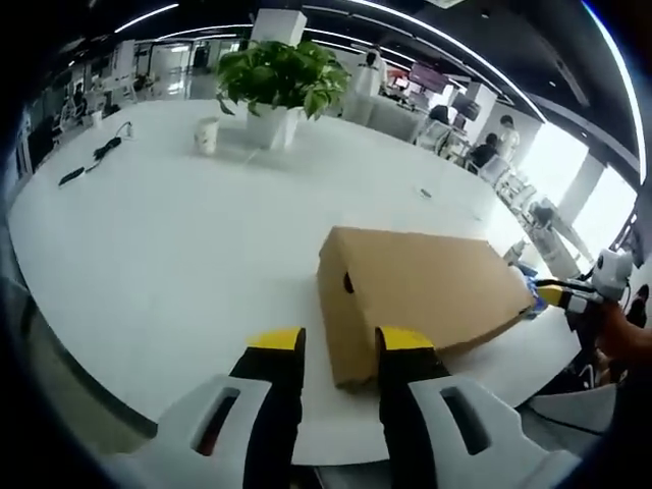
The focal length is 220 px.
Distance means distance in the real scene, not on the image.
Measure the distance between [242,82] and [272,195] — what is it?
0.941 feet

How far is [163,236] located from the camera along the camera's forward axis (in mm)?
252

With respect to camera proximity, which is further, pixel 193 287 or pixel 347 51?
pixel 347 51

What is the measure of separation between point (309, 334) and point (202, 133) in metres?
0.486

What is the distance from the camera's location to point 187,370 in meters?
0.153

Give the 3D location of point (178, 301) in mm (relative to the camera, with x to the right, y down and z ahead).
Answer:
(-189, 78, 202)

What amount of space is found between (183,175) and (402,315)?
468 millimetres

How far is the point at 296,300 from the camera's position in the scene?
0.846 feet

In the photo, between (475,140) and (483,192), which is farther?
(475,140)

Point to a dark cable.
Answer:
(97, 163)

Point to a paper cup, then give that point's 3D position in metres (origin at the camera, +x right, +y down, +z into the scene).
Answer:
(208,134), at (-0.302, -0.242, 0.408)

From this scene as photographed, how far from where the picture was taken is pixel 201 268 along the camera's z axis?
0.800ft

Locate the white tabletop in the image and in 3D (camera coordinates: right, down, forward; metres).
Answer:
(153, 234), at (-0.283, -0.003, 0.247)

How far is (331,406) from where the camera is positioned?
0.569ft

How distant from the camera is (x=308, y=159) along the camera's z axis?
542 millimetres

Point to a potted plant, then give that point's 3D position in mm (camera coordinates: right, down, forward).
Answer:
[280,82], at (-123, -347, 383)

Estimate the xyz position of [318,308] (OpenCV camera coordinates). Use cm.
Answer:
(-2.1, 8.9, 25.8)

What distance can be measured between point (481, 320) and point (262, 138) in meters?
0.594

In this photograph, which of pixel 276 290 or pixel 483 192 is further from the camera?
pixel 483 192

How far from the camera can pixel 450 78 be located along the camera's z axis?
4.477 metres

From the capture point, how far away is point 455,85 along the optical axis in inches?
178.12

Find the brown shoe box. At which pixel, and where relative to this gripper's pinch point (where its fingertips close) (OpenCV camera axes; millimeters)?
(418,290), offset (81, 1, 64)
